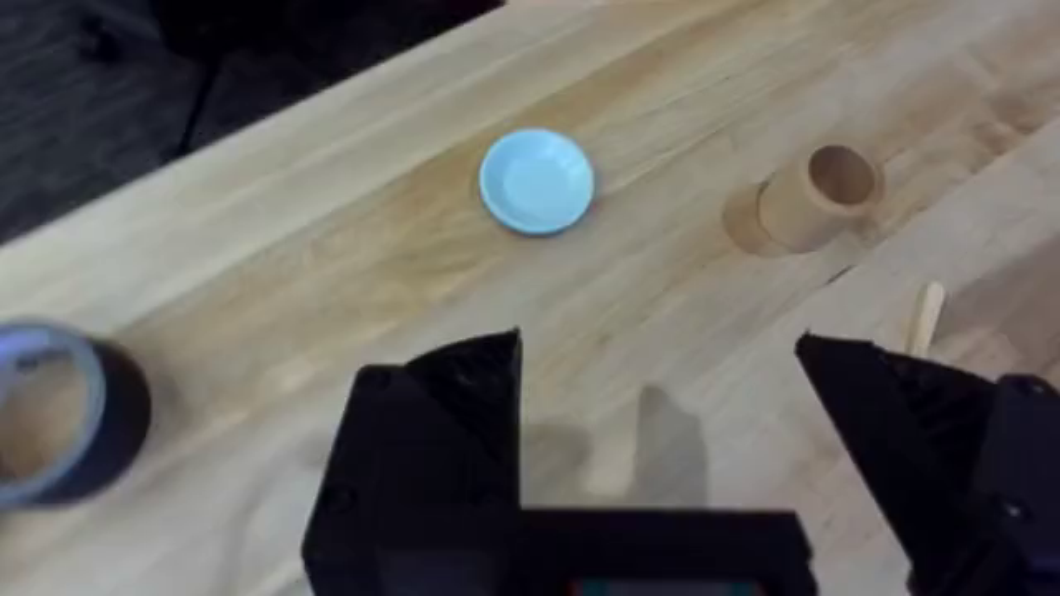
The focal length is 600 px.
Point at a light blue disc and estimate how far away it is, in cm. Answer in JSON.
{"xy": [537, 179], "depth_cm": 42.9}
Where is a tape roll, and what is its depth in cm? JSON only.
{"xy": [48, 411], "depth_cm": 35.7}
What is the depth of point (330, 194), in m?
0.42
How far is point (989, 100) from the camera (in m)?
0.49
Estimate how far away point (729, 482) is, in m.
0.38
